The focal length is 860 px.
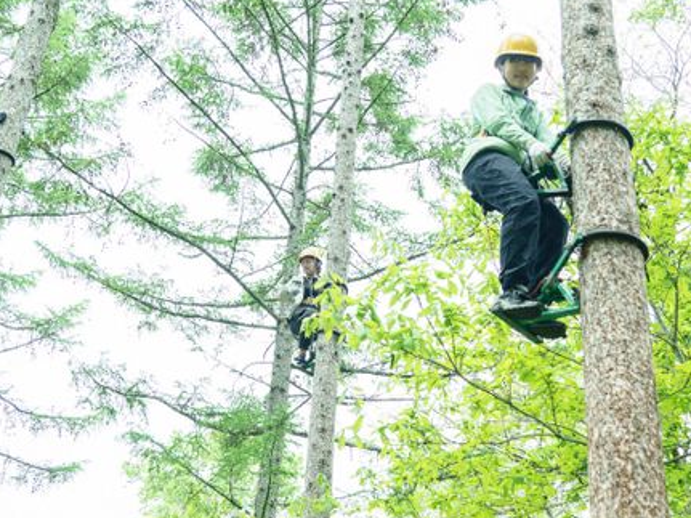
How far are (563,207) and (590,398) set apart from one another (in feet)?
9.87

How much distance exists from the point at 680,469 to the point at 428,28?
722 cm

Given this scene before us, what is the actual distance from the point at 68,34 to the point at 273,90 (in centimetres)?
351

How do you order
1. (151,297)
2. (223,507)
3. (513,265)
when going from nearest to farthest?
1. (513,265)
2. (151,297)
3. (223,507)

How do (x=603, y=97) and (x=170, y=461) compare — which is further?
(x=170, y=461)

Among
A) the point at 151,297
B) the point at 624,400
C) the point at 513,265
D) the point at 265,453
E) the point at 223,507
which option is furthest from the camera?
the point at 223,507

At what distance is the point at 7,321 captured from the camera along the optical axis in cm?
1212

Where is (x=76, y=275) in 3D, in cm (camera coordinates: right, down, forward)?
(-343, 20, 1106)

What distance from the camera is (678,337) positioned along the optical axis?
468 cm

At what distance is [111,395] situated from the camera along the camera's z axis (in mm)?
10284

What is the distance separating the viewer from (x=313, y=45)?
38.4 ft

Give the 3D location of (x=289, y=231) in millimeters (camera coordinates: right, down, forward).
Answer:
(-730, -356, 11275)

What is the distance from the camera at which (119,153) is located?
422 inches

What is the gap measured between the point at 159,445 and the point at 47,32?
4.61 metres

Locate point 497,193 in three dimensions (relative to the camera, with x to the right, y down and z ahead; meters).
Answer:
(0.73, -0.31, 4.12)

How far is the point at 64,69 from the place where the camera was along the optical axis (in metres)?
11.5

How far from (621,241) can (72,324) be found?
9939mm

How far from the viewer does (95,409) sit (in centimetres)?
1036

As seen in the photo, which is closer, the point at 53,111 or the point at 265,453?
the point at 265,453

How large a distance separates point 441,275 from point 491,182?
0.54m

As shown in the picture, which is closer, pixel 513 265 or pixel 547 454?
pixel 513 265

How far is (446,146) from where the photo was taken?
34.8ft

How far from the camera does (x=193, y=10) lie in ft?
34.3
